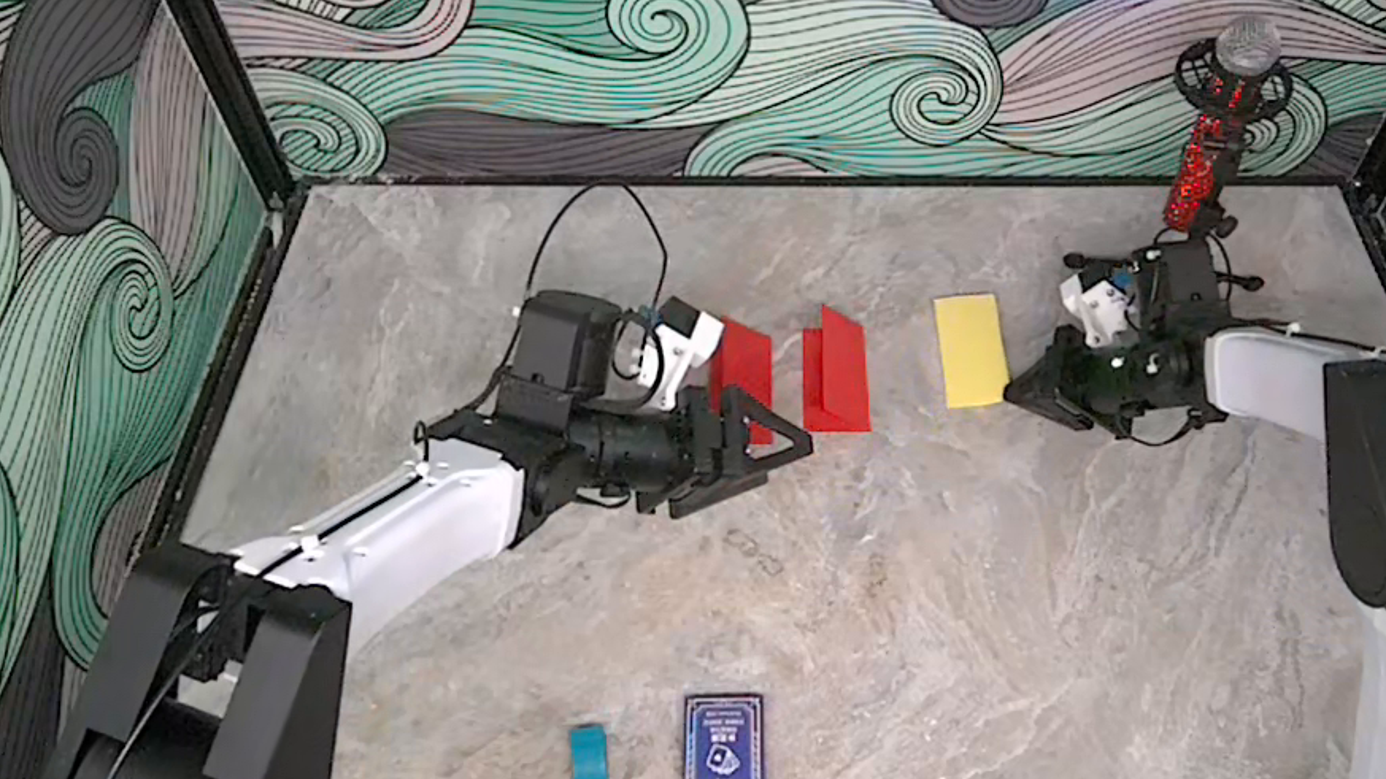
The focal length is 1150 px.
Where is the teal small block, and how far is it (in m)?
(588, 746), 0.850 m
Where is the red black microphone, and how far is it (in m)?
(1237, 76), 0.971 m
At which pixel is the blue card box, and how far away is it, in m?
(723, 738), 0.847 m
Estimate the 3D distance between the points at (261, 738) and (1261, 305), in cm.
97.3
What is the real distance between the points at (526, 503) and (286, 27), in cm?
70.3
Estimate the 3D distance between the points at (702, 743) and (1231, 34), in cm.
70.7
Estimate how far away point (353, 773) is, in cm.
84.7
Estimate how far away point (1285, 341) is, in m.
0.740
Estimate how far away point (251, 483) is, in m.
1.004
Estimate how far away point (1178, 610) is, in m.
0.927
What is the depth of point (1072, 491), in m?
1.001
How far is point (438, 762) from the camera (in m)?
0.853
